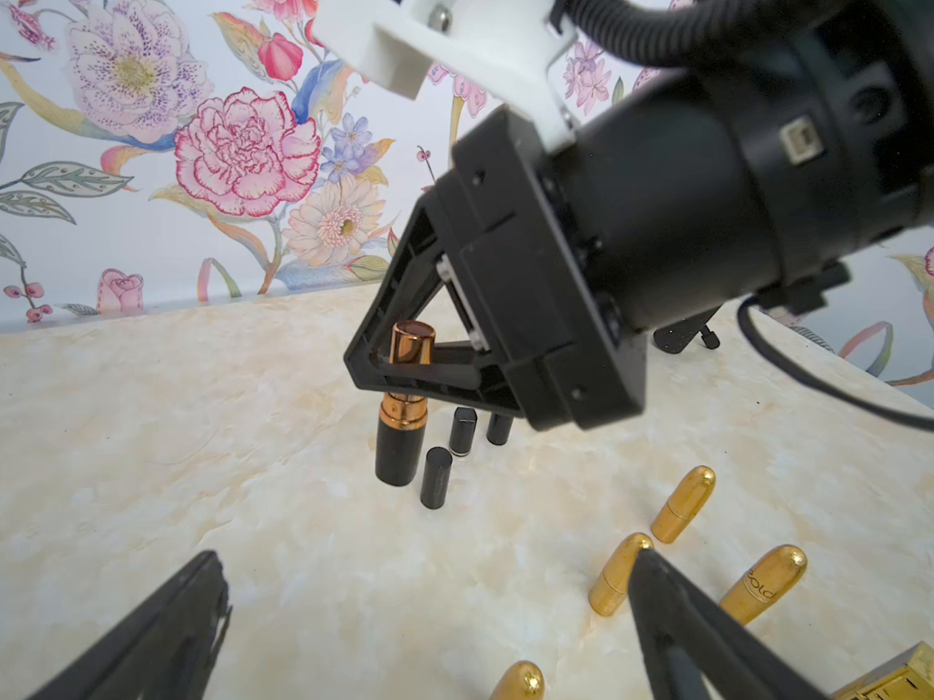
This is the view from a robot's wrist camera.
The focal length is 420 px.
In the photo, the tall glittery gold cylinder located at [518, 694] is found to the right of the gripper.
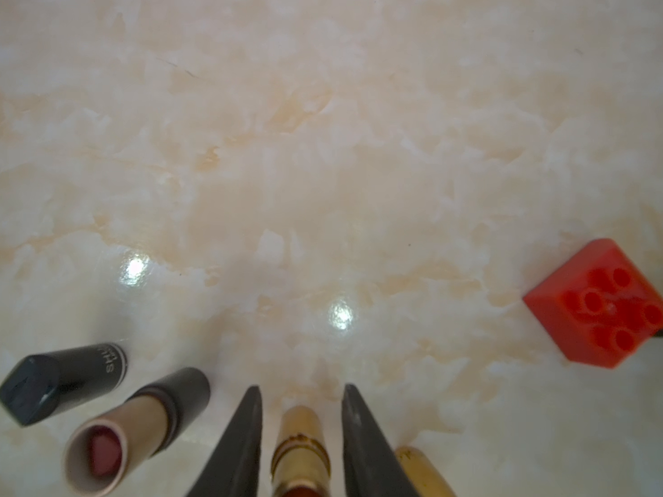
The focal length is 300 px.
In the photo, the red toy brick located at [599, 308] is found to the right of the gripper.
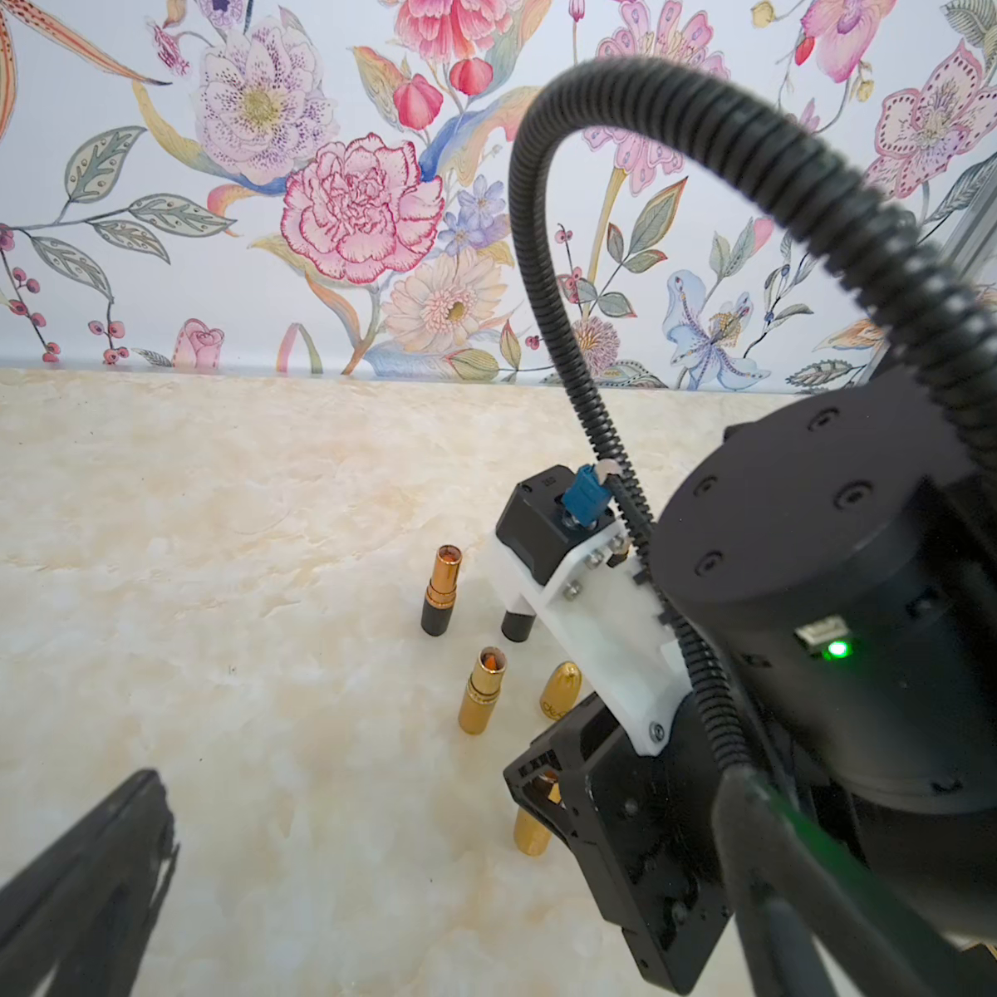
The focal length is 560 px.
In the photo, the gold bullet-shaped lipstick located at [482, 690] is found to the right of the gripper.
